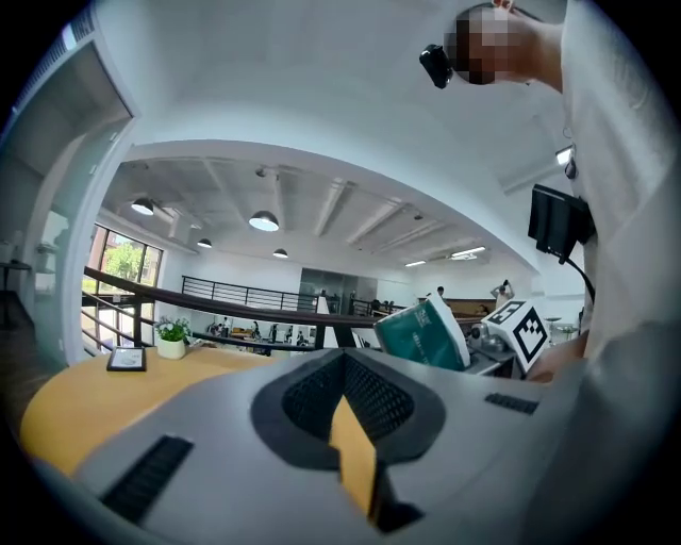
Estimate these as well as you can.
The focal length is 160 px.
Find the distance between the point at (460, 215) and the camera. 106.5 centimeters
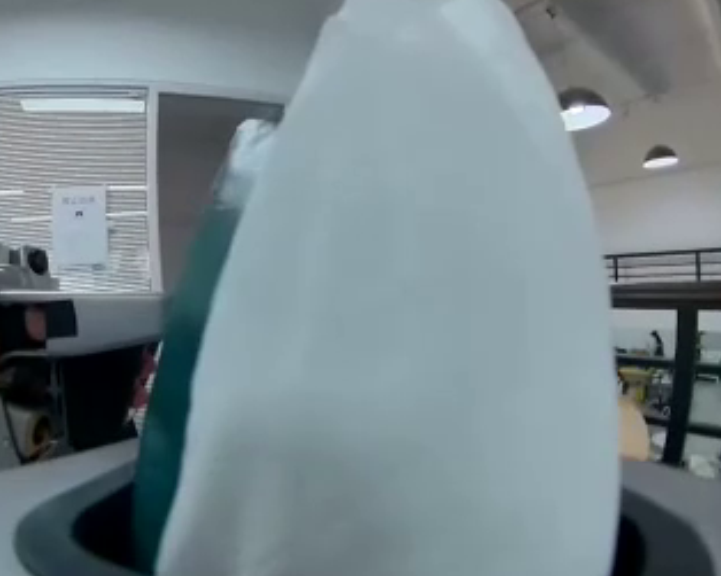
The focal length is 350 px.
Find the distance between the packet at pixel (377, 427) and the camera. 4.3 centimeters
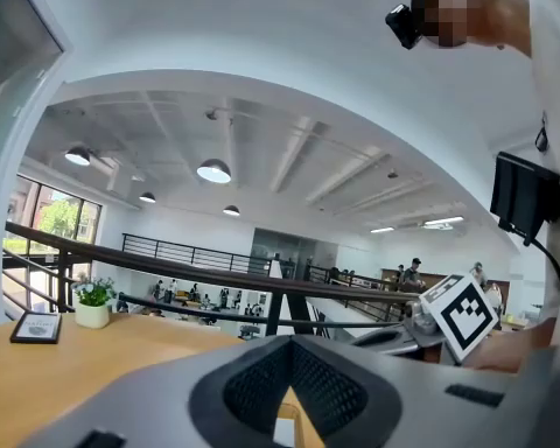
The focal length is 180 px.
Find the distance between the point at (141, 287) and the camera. 452.8 centimeters
